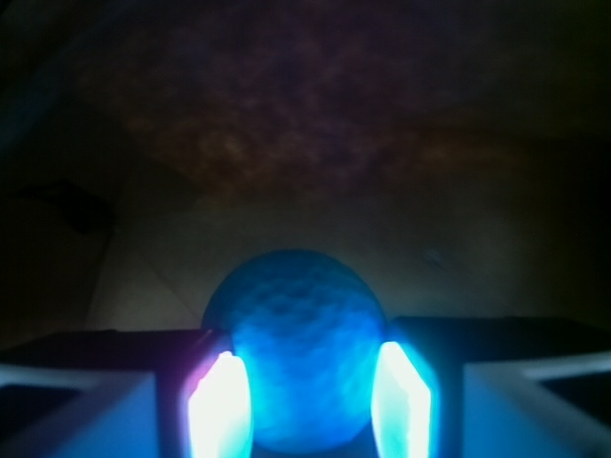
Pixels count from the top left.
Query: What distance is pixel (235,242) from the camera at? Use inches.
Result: The camera sees pixel (235,242) at a depth of 3.8 in.
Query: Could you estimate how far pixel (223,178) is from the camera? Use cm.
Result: Pixel (223,178) appears at a camera distance of 9.6 cm.
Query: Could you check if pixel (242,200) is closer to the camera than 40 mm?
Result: no
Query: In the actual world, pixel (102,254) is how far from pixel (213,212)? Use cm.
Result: The vector from pixel (102,254) to pixel (213,212) has a length of 3.8 cm.
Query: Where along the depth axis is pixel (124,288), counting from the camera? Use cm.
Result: The camera sees pixel (124,288) at a depth of 9.5 cm.
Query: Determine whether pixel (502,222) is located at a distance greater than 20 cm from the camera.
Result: no
